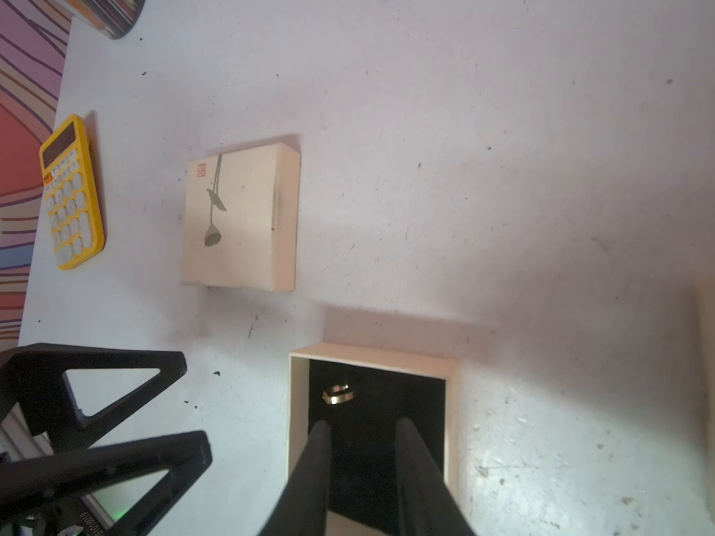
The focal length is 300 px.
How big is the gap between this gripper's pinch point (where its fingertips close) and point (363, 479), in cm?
7.6

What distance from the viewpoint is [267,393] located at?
0.691 feet

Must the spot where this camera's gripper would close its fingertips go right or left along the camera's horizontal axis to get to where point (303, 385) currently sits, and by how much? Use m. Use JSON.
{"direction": "left", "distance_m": 0.032}

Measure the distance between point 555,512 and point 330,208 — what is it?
0.187 m

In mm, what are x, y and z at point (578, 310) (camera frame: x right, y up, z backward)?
(102, -18, -136)

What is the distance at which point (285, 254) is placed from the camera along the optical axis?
20.0 cm

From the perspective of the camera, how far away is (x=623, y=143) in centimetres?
13.2

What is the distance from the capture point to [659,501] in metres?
0.121

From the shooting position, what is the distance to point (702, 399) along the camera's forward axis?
0.117 metres

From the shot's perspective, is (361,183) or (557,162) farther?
(361,183)

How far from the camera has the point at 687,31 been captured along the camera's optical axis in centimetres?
12.5

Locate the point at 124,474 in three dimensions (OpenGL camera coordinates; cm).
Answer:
(-8.7, -7.2, -11.4)

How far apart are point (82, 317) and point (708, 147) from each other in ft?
1.593

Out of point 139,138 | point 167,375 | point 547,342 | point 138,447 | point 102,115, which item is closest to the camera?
point 138,447

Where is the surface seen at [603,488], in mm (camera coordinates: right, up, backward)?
(107, -89, -129)

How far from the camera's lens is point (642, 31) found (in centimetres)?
13.1

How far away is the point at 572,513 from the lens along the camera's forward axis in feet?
0.436

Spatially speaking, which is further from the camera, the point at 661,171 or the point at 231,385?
the point at 231,385

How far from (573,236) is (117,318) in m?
0.371

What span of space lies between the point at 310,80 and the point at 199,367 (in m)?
0.218

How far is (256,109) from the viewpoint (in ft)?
0.751

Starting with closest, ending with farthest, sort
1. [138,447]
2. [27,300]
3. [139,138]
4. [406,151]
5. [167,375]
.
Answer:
[138,447] → [406,151] → [167,375] → [139,138] → [27,300]

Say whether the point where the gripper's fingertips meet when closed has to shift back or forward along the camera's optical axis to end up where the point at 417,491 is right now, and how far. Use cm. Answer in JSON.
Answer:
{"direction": "back", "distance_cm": 2.9}

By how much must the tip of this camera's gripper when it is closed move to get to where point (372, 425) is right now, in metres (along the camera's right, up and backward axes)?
(0.005, -0.023, -0.056)

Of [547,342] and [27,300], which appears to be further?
[27,300]

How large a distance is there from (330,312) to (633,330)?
0.495ft

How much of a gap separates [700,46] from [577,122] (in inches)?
1.90
